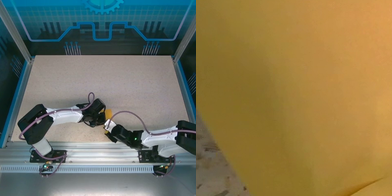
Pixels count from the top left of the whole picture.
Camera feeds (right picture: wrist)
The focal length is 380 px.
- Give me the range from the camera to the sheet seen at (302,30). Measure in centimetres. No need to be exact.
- 10 centimetres
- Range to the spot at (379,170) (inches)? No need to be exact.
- 5 inches
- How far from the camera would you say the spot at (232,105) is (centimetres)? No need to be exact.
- 9 centimetres
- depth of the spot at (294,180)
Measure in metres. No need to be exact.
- 0.11 metres
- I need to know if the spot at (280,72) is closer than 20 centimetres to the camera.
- yes
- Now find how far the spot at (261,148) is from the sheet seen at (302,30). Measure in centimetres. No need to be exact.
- 3 centimetres
